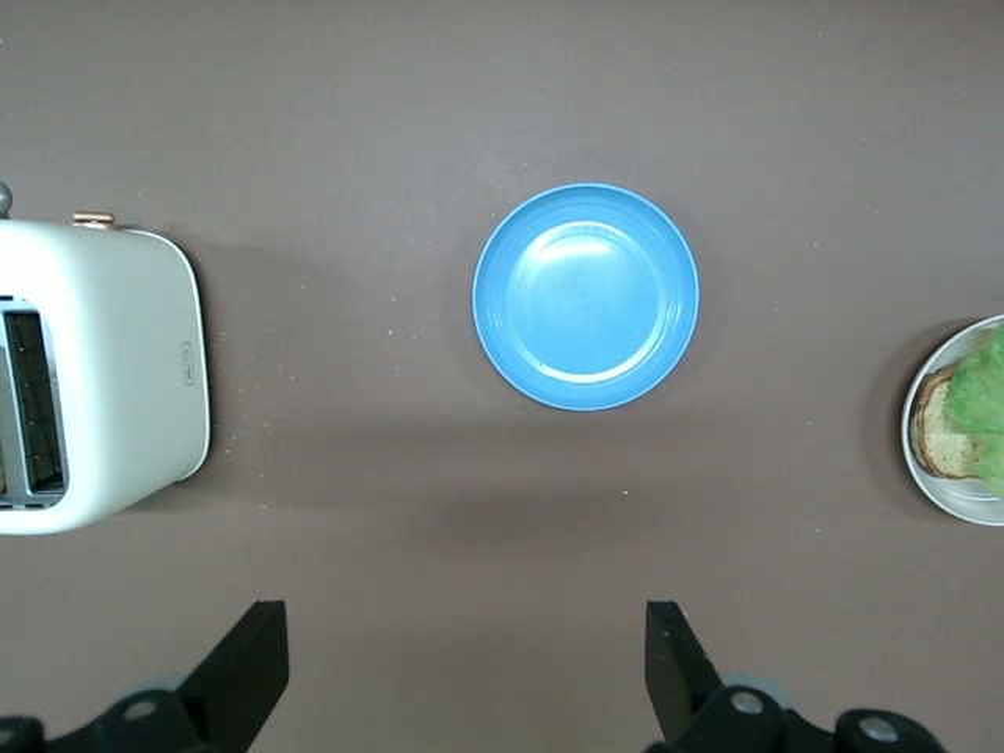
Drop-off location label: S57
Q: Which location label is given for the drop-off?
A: S57
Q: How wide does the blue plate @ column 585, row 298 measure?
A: Approximately 202 mm.
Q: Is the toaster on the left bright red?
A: No, the toaster on the left is white.
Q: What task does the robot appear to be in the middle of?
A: It seems to be making a sandwich or preparing toast.
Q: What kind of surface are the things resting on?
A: They are on a plain, greyish-brown surface with crumbs scattered on it.
